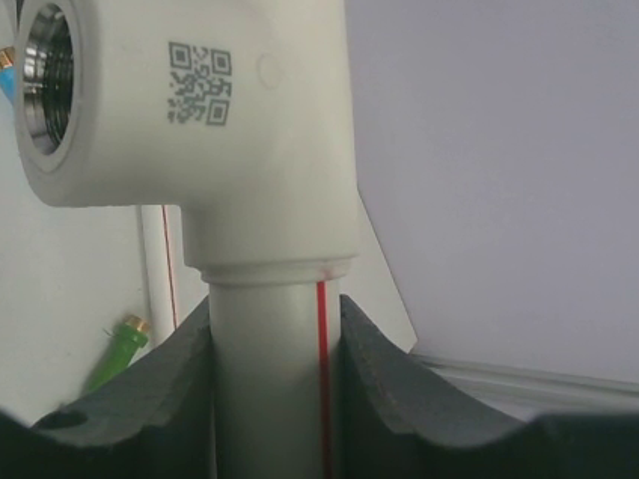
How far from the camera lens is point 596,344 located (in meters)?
0.652

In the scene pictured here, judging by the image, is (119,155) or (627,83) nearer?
(119,155)

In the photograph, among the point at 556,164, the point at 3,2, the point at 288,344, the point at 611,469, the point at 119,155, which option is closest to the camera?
the point at 611,469

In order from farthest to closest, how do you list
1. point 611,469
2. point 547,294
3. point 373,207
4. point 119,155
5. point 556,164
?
1. point 373,207
2. point 547,294
3. point 556,164
4. point 119,155
5. point 611,469

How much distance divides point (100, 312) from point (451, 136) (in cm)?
38.8

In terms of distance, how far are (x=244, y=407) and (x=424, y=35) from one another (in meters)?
0.539

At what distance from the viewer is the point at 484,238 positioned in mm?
664

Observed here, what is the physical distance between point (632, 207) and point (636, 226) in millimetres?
20

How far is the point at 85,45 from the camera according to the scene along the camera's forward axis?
7.9 cm

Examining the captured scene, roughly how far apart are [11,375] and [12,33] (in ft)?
0.859

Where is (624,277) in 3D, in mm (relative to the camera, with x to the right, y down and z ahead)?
(299, 38, 593)

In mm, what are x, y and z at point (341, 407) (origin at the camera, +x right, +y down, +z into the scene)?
(4, 30, 105)

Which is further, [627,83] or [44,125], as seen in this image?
[627,83]

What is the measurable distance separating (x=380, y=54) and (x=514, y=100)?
146 millimetres

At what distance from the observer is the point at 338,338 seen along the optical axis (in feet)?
0.366

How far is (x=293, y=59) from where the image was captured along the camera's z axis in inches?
4.07

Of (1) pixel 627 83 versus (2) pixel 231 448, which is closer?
(2) pixel 231 448

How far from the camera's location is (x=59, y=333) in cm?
45.5

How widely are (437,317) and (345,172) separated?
683 millimetres

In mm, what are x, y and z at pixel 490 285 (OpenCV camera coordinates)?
(197, 53, 694)

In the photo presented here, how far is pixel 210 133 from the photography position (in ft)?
0.300

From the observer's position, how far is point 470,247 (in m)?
0.681

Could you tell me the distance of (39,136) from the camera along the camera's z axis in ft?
0.310
